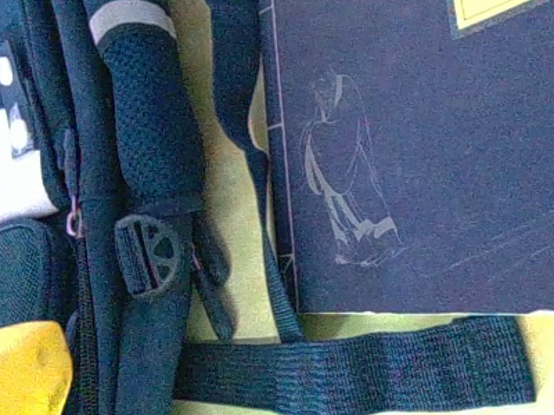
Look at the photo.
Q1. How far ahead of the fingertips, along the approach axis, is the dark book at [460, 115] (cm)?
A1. Around 7.1 centimeters.

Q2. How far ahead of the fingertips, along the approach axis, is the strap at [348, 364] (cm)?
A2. Around 5.0 centimeters.

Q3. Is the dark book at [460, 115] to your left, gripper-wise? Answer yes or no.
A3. No.

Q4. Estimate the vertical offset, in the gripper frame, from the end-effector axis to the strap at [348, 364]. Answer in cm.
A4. Down by 6.2 centimeters.

